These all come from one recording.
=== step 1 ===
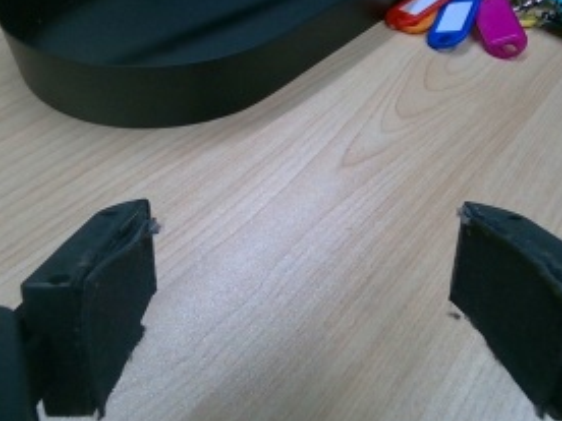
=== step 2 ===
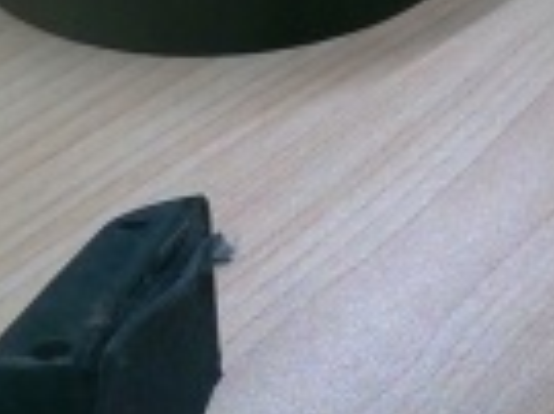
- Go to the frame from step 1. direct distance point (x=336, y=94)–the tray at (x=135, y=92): 9.8 centimetres
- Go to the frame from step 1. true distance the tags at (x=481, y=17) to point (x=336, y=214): 17.8 centimetres
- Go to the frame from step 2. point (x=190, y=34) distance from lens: 20.8 centimetres
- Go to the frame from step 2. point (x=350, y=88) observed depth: 20.3 centimetres
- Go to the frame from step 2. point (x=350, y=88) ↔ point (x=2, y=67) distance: 8.1 centimetres
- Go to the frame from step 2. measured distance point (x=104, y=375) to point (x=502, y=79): 15.1 centimetres
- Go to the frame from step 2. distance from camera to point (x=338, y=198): 18.2 centimetres
